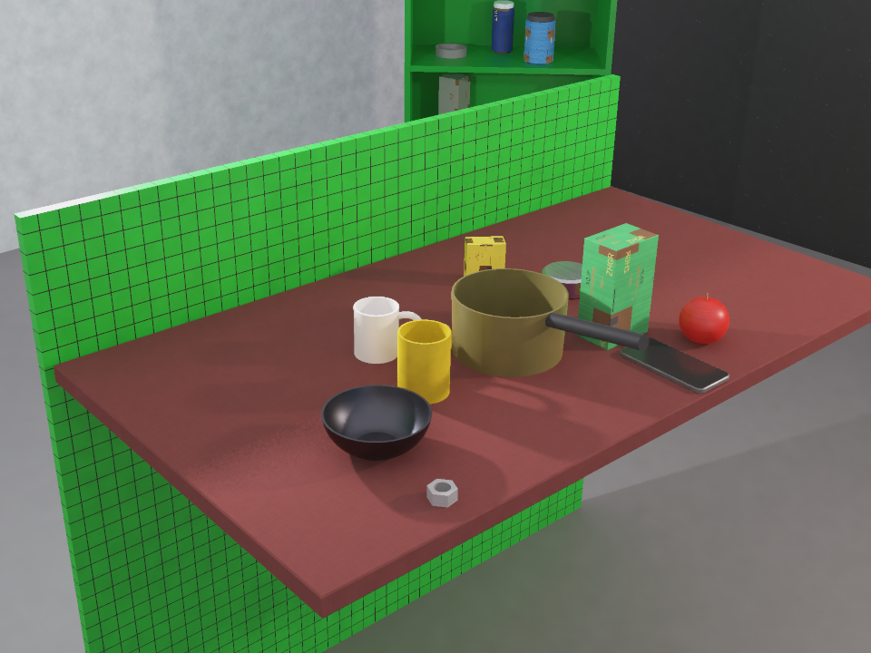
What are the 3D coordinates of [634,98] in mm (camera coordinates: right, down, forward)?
(799, -916, 4527)

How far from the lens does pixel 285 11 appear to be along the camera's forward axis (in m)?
4.541

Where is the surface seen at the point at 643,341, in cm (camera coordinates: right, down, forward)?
(27.0, 1.9, 146.1)

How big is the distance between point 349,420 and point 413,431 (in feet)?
0.280

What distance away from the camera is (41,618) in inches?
92.01

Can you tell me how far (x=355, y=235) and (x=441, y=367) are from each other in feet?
1.574

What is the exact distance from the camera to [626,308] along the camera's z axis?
5.513ft

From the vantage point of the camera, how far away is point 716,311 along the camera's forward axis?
1673 mm

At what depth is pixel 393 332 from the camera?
1.628 metres

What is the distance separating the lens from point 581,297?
1695 mm

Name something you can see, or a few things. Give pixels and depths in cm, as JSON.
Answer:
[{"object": "box", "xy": [618, 279], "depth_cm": 164.0}, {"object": "nut", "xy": [442, 492], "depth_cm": 132.5}]

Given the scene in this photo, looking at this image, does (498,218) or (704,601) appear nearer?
(498,218)

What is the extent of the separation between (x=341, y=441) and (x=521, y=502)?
0.756 feet

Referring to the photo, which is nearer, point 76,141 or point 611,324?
point 611,324

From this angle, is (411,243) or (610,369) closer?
(610,369)

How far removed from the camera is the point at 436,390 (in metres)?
1.533

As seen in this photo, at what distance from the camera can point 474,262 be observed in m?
1.861

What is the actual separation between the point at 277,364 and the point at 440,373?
259mm
